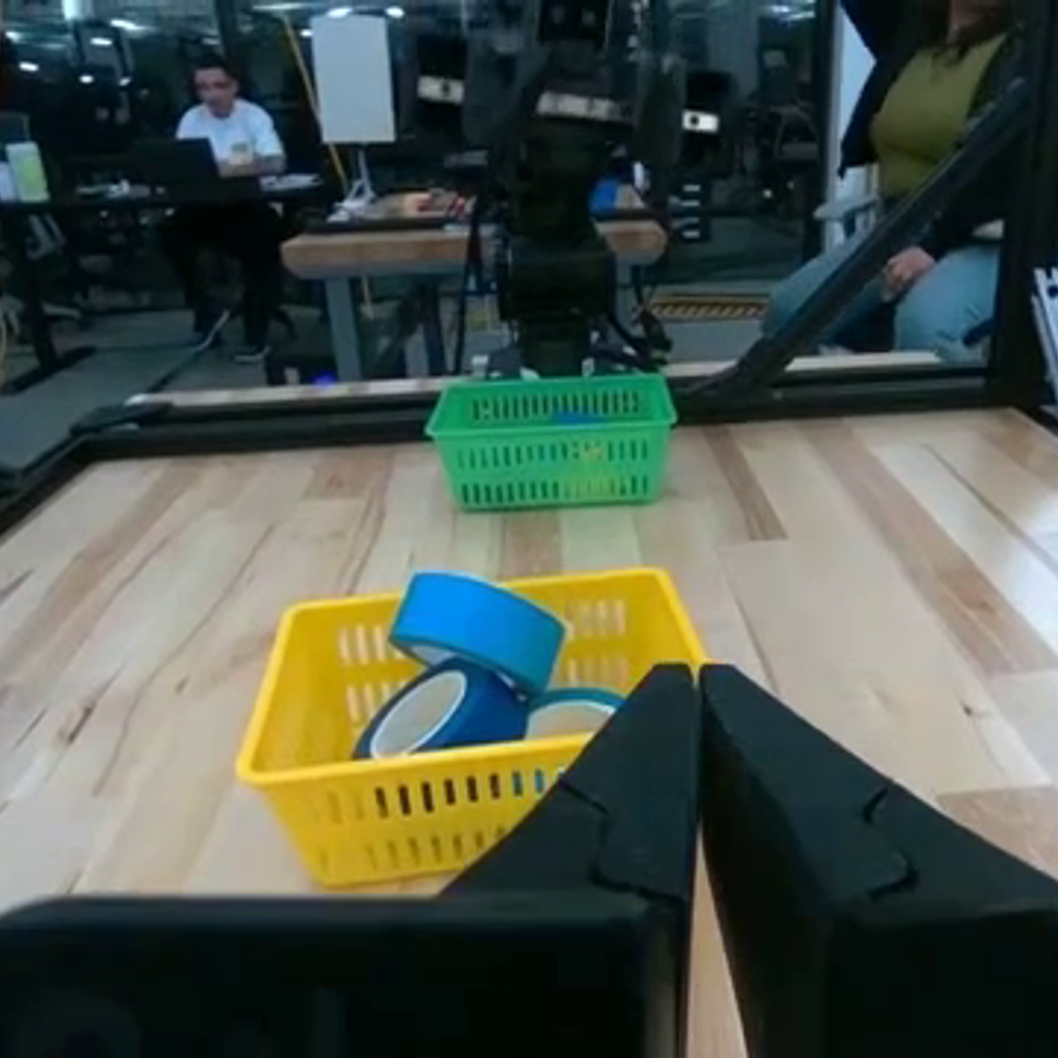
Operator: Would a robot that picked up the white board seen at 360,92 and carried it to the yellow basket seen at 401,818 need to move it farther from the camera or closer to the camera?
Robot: closer
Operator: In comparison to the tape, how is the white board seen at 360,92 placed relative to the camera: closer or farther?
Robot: farther
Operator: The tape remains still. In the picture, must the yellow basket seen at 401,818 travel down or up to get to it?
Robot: up
